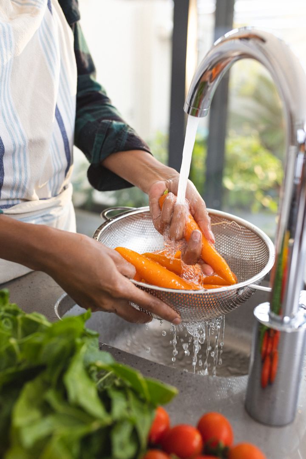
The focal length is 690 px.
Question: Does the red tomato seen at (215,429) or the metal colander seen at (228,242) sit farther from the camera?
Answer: the metal colander

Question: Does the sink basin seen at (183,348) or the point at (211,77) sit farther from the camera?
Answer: the sink basin seen at (183,348)

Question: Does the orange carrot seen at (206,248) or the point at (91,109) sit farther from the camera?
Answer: the point at (91,109)

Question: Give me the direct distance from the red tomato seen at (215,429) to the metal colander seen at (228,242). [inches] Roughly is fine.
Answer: 14 inches

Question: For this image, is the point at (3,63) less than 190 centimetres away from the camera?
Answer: yep

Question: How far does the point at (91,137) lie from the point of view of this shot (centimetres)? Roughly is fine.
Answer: 97 centimetres

